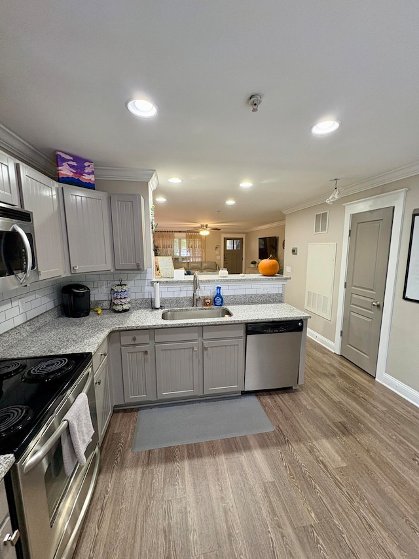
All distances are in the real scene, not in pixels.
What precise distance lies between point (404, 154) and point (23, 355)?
11.2 ft

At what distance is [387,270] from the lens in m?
2.67

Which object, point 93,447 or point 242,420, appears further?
point 242,420

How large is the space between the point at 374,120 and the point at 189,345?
2.24 meters

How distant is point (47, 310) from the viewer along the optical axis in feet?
7.34

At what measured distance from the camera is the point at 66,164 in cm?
204

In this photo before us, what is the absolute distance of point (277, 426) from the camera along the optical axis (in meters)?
2.10

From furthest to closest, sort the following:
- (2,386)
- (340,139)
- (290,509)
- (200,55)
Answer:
(340,139)
(290,509)
(2,386)
(200,55)

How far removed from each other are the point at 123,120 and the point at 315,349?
3.78 meters

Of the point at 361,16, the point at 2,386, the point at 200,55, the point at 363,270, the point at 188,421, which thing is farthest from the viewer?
the point at 363,270

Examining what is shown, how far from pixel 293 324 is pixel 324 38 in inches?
84.0

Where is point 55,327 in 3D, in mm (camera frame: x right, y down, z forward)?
(-1385, 431, 2086)

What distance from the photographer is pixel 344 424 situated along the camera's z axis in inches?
84.0

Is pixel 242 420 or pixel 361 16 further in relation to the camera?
pixel 242 420

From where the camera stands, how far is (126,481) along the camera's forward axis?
1.61 m

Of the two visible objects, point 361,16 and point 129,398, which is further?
point 129,398

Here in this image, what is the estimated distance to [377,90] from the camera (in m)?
1.19

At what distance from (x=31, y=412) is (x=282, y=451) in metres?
1.79

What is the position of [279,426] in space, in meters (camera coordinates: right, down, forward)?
(0.64, 1.34, 2.10)

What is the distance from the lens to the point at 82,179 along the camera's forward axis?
7.14 ft

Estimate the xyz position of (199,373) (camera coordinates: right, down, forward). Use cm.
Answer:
(-10, 96, 235)

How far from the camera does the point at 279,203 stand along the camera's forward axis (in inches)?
167

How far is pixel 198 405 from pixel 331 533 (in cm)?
135
